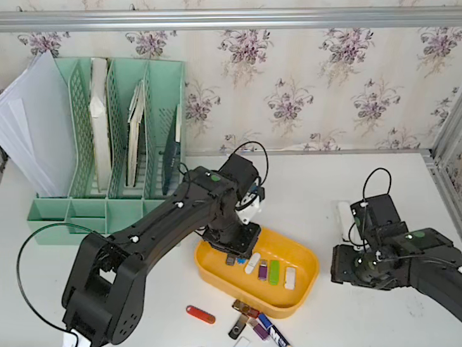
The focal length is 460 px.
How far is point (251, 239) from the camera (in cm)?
85.4
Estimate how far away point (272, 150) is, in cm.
127.8
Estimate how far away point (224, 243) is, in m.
0.860
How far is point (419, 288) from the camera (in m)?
0.608
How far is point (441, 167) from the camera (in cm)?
128.0
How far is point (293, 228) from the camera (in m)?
1.083
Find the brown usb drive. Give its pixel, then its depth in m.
(242, 307), 0.945 m
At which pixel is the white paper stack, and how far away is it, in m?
(30, 118), 0.965 m
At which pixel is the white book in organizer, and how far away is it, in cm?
(102, 157), 104.4 cm
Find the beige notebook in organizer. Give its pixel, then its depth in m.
(136, 107), 1.027 m
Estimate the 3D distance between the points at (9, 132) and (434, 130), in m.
1.051
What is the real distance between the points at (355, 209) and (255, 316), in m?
0.328
